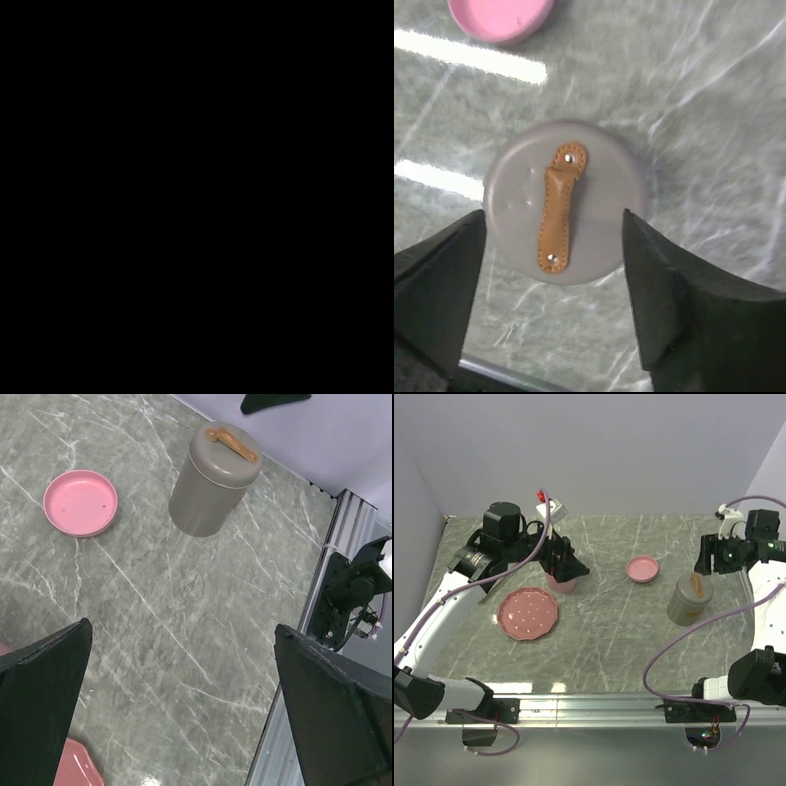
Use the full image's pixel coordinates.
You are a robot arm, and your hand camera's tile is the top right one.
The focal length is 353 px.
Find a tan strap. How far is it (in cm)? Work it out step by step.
Position in the image: (556, 218)
Opposite edges: (546, 272), (570, 141)
Apparent span = √((570 − 546)² + (272 − 141)²) = 133 px
Real span ≈ 8.3 cm
Depth = focal length × real span / apparent span = 353 × 8.3 / 133 = 22.0 cm
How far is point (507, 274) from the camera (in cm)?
40.9
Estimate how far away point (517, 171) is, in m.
0.219
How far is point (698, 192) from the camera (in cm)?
36.3
